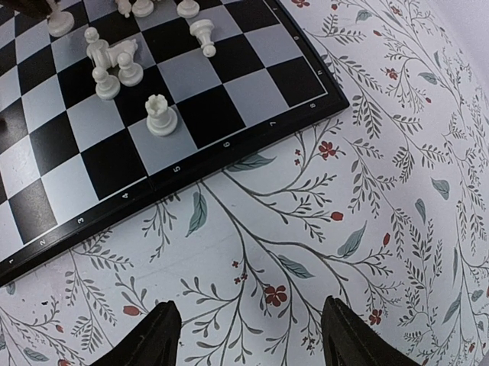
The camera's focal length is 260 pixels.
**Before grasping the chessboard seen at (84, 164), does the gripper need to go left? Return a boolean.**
true

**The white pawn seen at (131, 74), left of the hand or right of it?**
I'm going with left.

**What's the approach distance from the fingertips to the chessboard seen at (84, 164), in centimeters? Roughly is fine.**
Something like 6 cm.

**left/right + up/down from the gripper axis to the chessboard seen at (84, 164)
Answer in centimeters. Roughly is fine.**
Shift 9 cm left and 4 cm up.

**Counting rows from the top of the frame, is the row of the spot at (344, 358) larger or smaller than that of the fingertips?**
The row number is larger for the spot at (344, 358).

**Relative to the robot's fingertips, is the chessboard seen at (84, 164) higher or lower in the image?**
The chessboard seen at (84, 164) is higher in the image.

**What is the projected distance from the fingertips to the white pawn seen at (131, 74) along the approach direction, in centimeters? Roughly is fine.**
I'd say 9 cm.

